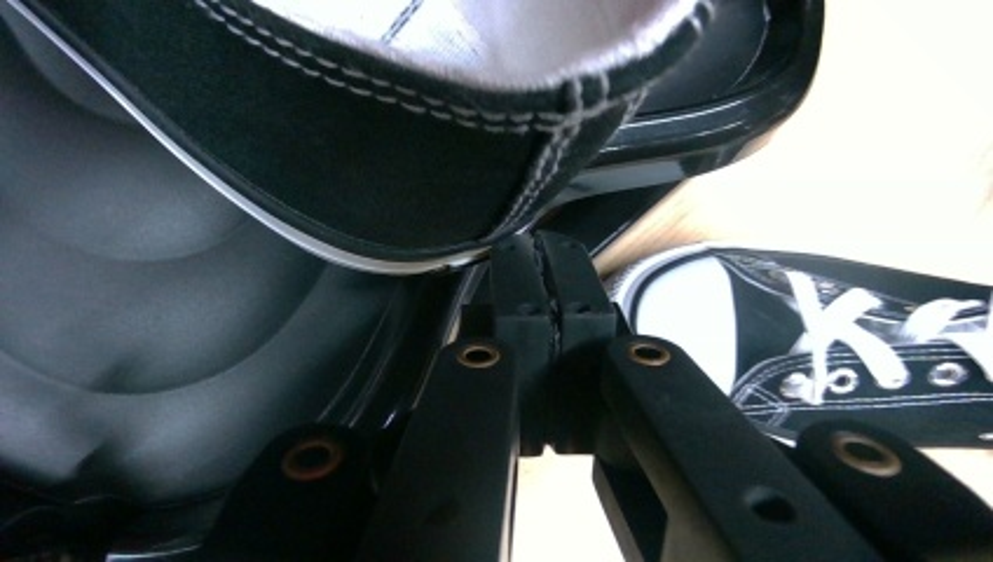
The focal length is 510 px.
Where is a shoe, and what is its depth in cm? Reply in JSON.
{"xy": [830, 338], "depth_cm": 18.4}
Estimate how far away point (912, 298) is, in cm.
19.1
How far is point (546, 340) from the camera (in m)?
0.09
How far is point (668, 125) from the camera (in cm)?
14.2
